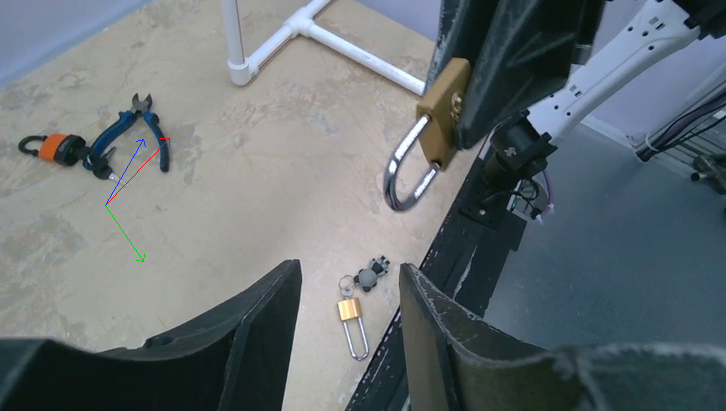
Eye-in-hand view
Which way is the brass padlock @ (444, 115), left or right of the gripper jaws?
Right
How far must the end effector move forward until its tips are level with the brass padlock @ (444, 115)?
~1.6 inches
